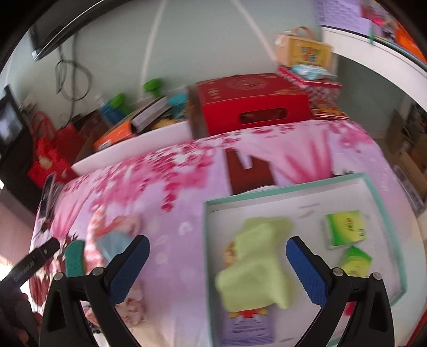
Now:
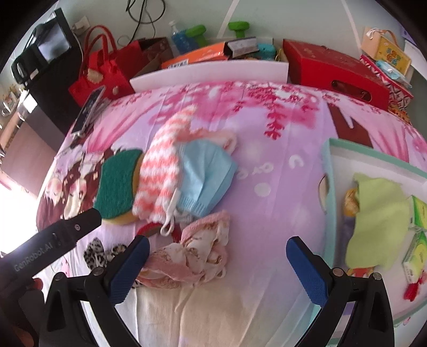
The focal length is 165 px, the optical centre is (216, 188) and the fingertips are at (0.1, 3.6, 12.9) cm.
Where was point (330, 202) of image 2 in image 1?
[204, 261]
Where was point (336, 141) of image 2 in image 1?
[216, 200]
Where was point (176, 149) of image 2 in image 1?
[97, 243]
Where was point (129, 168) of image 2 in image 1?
[78, 255]
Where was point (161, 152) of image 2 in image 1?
[90, 246]
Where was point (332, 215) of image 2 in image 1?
[205, 273]
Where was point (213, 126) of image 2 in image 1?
[127, 211]
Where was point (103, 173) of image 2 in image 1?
[66, 257]
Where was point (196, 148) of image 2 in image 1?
[109, 239]
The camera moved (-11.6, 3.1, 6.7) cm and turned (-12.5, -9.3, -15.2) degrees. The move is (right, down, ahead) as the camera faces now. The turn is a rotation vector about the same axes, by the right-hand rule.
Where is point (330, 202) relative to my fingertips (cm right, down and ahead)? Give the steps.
In image 1: (204, 261)
Lens distortion: too large to triangulate
Depth ≈ 14.0 cm
Right of the camera ≈ 11.9 cm
Down from the camera ≈ 1.4 cm
From the fingertips = (right, down, depth) − fingertips = (11.9, 1.4, 14.0) − (0.1, 3.6, 12.9) = (11.8, -2.2, 1.1) cm
Between the fingers? no
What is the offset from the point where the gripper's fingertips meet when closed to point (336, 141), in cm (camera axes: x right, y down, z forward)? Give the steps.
In image 1: (216, 200)
Lens distortion: too large to triangulate
Depth ≈ 16.2 cm
Right of the camera ≈ 15.3 cm
Down from the camera ≈ -5.9 cm
From the fingertips = (right, down, depth) − fingertips = (15.3, -5.9, 16.2) − (0.1, 3.6, 12.9) = (15.2, -9.5, 3.3) cm
Between the fingers? no
